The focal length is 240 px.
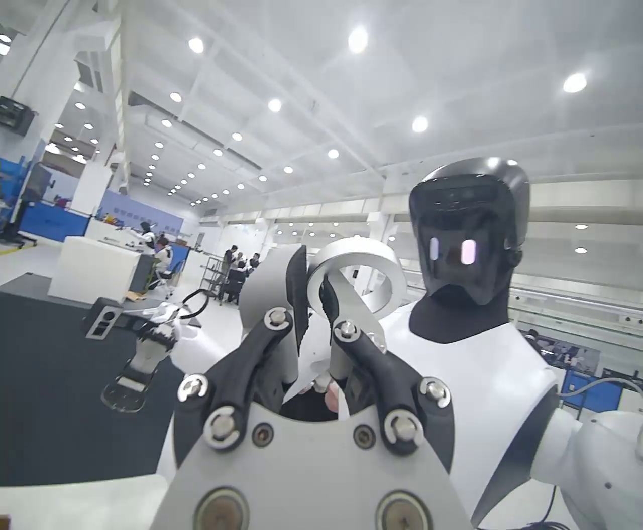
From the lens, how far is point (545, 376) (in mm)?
286

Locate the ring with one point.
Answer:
(371,261)

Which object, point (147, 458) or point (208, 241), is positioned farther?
point (208, 241)

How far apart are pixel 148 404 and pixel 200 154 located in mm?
6891

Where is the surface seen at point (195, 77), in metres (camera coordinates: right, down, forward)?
(-2.172, -3.526, 4.190)

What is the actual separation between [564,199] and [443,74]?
3136 millimetres

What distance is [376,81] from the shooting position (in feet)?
11.143

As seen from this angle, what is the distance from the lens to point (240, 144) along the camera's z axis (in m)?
5.747

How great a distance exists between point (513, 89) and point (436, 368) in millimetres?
4326

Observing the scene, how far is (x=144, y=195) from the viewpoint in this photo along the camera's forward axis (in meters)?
6.855

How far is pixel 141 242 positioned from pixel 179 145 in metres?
3.722

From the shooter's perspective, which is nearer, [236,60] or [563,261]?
[236,60]

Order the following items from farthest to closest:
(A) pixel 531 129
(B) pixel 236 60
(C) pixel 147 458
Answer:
(B) pixel 236 60 > (A) pixel 531 129 > (C) pixel 147 458

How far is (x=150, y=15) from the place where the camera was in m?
3.216

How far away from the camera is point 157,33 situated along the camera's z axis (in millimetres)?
3490

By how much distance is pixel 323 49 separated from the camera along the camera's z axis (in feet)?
10.419

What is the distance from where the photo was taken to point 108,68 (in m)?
3.930

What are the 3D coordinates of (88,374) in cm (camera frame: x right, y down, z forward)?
(-91.0, 42.7, 91.0)
